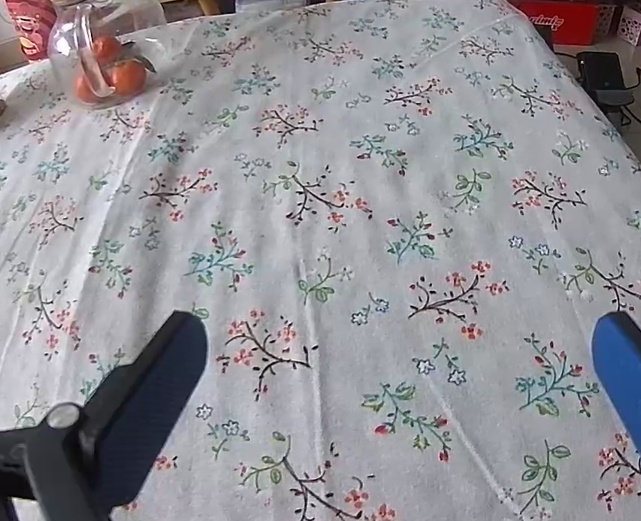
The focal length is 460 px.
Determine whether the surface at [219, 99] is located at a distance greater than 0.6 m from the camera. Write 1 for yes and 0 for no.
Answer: 0
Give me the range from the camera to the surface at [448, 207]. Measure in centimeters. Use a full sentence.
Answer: The camera sees the surface at [448, 207] at a depth of 30.3 cm.
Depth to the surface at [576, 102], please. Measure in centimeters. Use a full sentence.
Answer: From the viewpoint of this photo, the surface at [576, 102] is 34.9 cm away.
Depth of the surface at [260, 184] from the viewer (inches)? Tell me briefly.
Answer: The depth of the surface at [260, 184] is 13.3 in.
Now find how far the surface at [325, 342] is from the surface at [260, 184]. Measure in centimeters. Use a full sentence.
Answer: The vector from the surface at [260, 184] to the surface at [325, 342] has a length of 13.6 cm.
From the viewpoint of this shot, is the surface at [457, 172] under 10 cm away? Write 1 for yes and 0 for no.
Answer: 0
